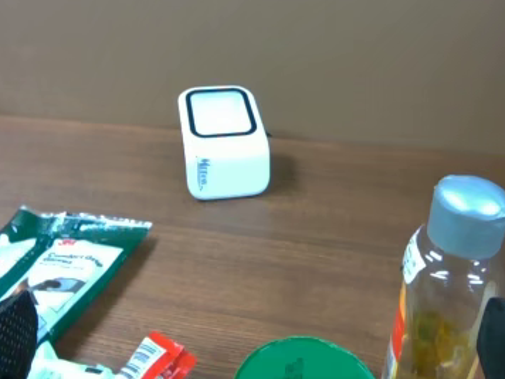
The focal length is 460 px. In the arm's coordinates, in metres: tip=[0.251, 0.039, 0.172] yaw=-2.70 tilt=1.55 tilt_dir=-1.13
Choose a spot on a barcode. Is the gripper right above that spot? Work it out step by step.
Barcode: pixel (146, 355)
Going straight down, the gripper lands: below the image
Error right in the image ≈ -0.060 m
Error up in the image ≈ 0.114 m
Image right, in the arm's axes = (cos(yaw), sin(yaw)) = (cos(-2.70), sin(-2.70)) = (-0.904, -0.427)
Image up, in the arm's axes = (-sin(yaw), cos(yaw)) = (0.427, -0.904)
Move = error right · image right + error up · image up = -0.060 · (-0.904, -0.427) + 0.114 · (0.427, -0.904) = (0.103, -0.077) m
New position = tip + move = (0.251, 0.039) + (0.103, -0.077) = (0.354, -0.038) m
Length of the move = √(0.103² + (-0.077)²) = 0.129 m
Lined up (within 0.02 m)? 0.129 ≥ 0.02, so no
